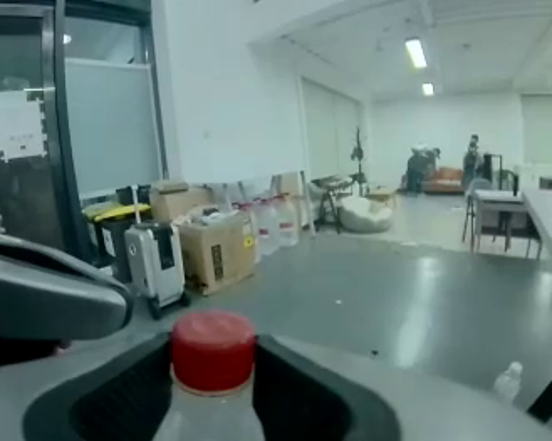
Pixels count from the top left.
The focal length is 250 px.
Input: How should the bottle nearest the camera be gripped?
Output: Gently around its sides, keeping it upright.
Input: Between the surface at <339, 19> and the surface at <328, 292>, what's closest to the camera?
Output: the surface at <328, 292>
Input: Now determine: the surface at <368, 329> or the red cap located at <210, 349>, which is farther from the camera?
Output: the surface at <368, 329>
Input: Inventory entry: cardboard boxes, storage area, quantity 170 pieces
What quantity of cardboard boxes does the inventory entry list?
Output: 170 pieces
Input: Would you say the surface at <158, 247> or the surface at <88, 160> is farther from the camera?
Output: the surface at <88, 160>
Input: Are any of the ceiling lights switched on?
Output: Yes, they are lit.
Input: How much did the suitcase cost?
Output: The photo can't tell us that.
